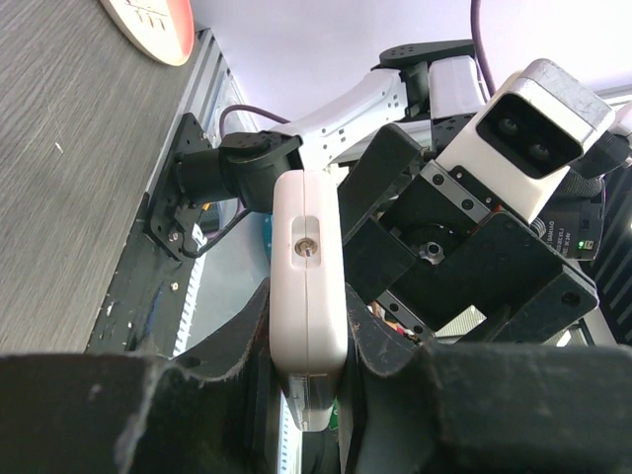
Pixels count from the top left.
Prompt: Range to the remote at (308, 287)? In mm, please. Reply in plain English.
Response: Roughly 82 millimeters from the viewpoint.

Prompt: I need to know if the spot at pixel (72, 19) is closer than 200 millimeters to the camera.
Response: Nope

Prompt: How much distance separates the camera from the spot at pixel (26, 279)? In mm, please. Reply in plain English.
Response: It's 260 millimeters away.

Prompt: For this image, determine the depth of the spot at pixel (33, 263). In mm, please. Reply in plain English.
Response: Maybe 267 millimeters.

Prompt: In this picture, how far from the camera is the spot at pixel (202, 174)? In mm, please. Reply in plain English.
Response: 437 millimeters.

Prompt: Which one's nearer, the spot at pixel (494, 198) or the spot at pixel (31, 291)? Reply in plain English.
Response: The spot at pixel (494, 198) is the nearer one.

Prompt: For the log: distance between the remote at (308, 287) and the spot at pixel (31, 291)? In mm, please. Reply in plain English.
Response: Close to 266 millimeters.

Prompt: Distance of the spot at pixel (279, 289) from camera < 200 millimeters?
Response: Yep

